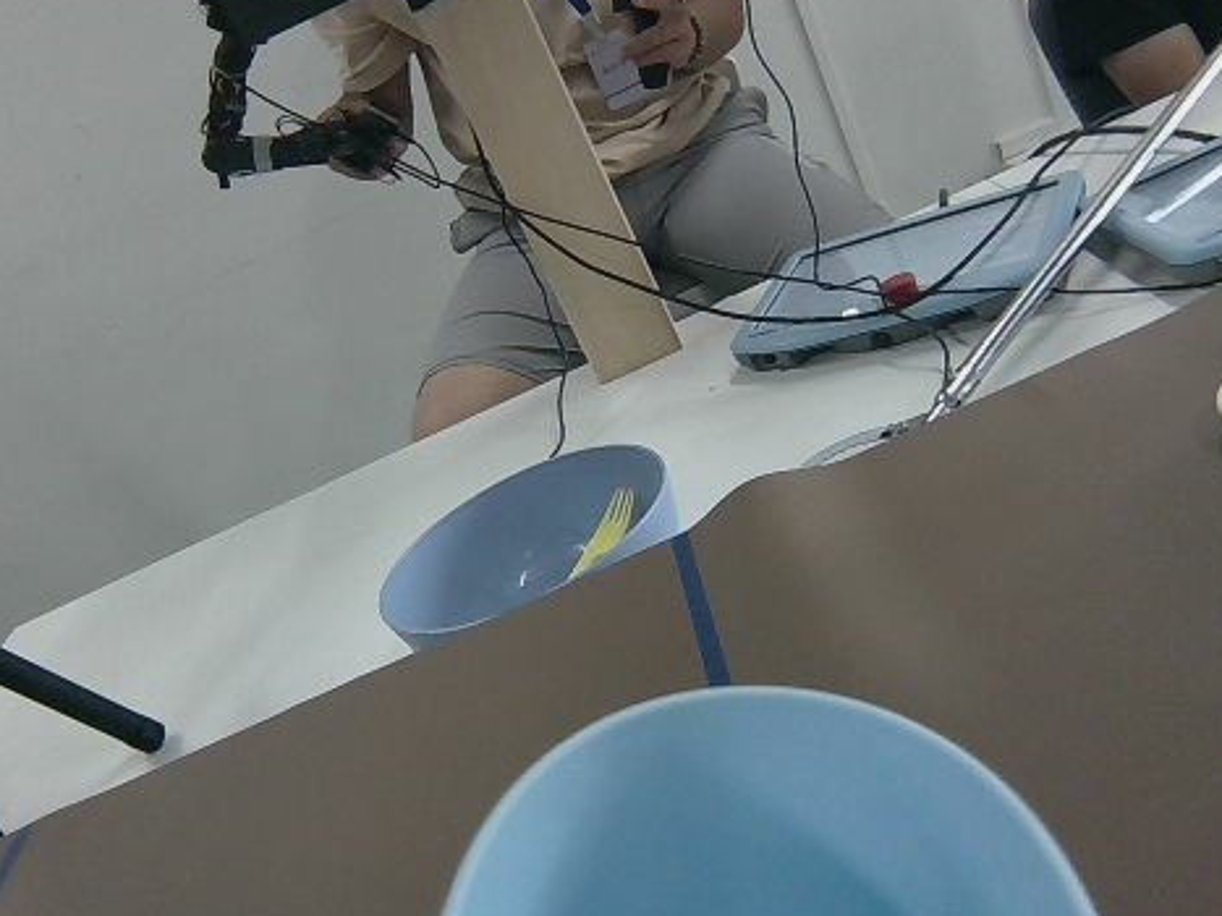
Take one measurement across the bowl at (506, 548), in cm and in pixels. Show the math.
Real size ≈ 19.5 cm
Edge pixels: (381, 602), (667, 472)
Size in pixels = √((667 - 381)² + (602 - 472)²) = 314 px
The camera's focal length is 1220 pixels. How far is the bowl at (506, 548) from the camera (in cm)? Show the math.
Distance = focal length · real size / size in pixels = 1220 · 19.5 / 314 = 75.8 cm
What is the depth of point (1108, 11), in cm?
137.9
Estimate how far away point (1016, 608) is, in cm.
47.5
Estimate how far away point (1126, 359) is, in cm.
60.5
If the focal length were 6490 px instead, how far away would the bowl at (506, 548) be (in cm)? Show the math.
Distance = focal length · real size / size in pixels = 6490 · 19.5 / 314 = 403.0 cm
